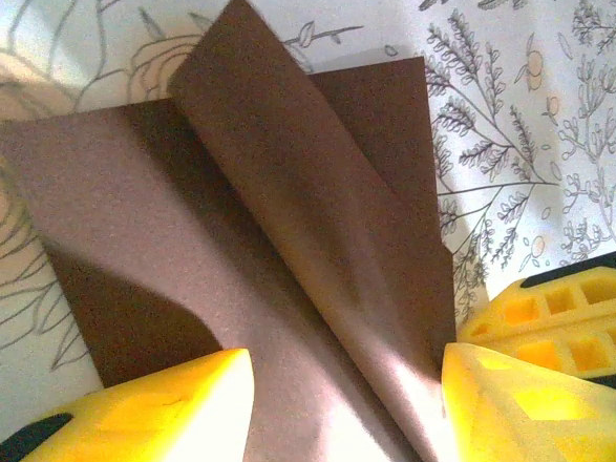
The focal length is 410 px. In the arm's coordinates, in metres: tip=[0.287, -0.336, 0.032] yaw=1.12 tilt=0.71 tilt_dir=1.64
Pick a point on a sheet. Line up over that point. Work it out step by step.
Sheet: at (262, 227)
Spot straight below the gripper: (315, 346)
Gap right in the image ≈ -0.013 m
Gap up in the image ≈ 0.032 m
Image right, in the arm's axes = (cos(yaw), sin(yaw)) = (cos(1.12), sin(1.12)) = (0.436, 0.900)
Image up, in the arm's axes = (-sin(yaw), cos(yaw)) = (-0.900, 0.436)
Move = gap right * image right + gap up * image up = -0.013 * (0.436, 0.900) + 0.032 * (-0.900, 0.436) = (-0.034, 0.002) m
Goal = tip + move = (0.287, -0.336) + (-0.034, 0.002) = (0.253, -0.334) m
Length of the move = sqrt((-0.034)^2 + 0.002^2) = 0.034 m
Already lined up (within 0.02 m)? 0.034 >= 0.02, so no
